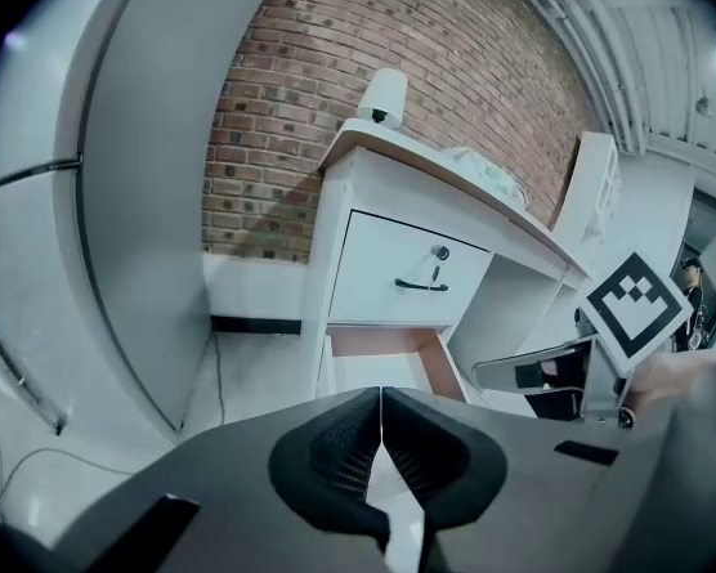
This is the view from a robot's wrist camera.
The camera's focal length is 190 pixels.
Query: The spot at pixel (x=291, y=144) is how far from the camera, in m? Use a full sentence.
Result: The camera is separated from the spot at pixel (x=291, y=144) by 0.641 metres.
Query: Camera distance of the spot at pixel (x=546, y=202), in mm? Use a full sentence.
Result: The spot at pixel (x=546, y=202) lies at roughly 1143 millimetres from the camera.
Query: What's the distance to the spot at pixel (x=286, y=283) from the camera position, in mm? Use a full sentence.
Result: From where the picture was taken, the spot at pixel (x=286, y=283) is about 859 millimetres away.
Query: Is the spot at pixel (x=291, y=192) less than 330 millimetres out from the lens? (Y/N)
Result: N
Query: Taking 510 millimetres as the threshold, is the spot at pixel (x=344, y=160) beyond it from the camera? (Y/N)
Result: N
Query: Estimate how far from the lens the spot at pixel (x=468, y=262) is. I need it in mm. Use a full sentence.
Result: Looking through the camera, the spot at pixel (x=468, y=262) is about 360 millimetres away.
